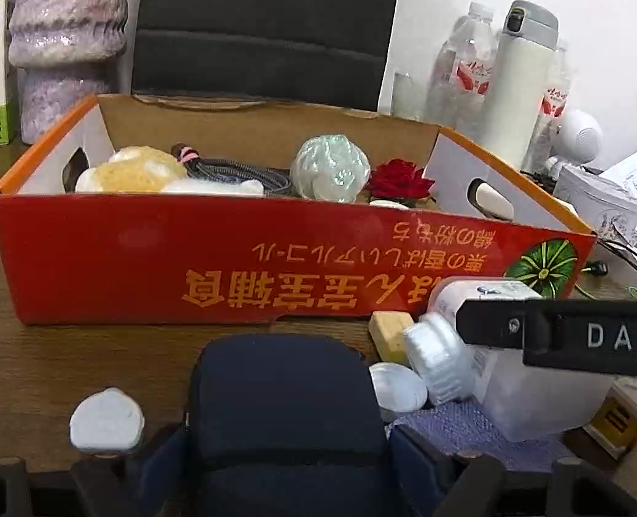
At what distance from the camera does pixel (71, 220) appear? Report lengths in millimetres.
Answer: 170
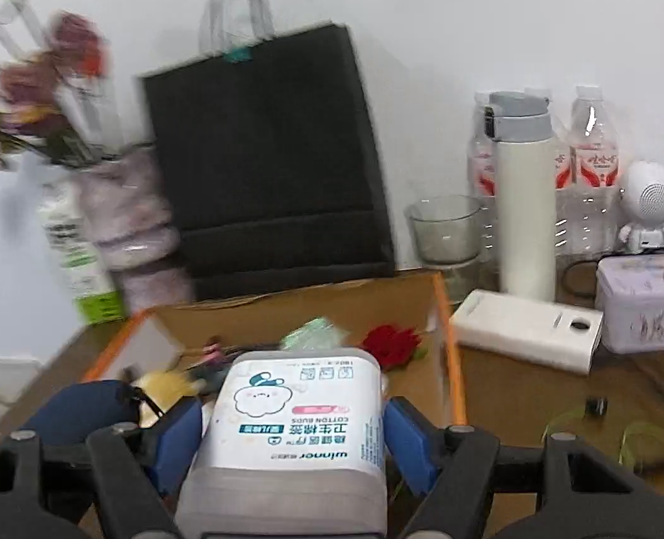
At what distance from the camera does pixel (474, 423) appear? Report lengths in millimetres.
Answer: 360
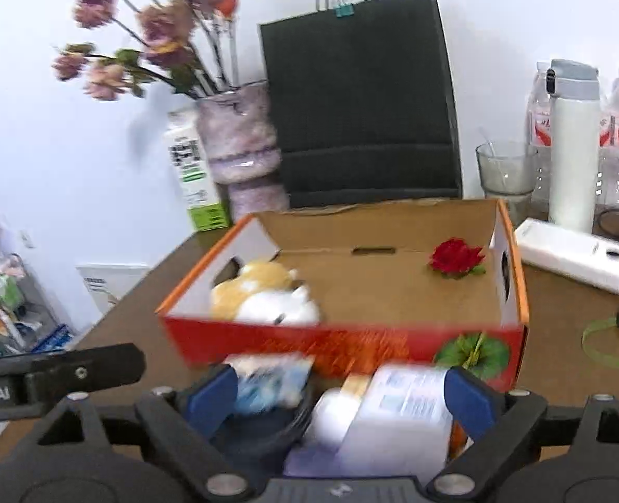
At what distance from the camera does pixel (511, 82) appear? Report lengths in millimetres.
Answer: 475
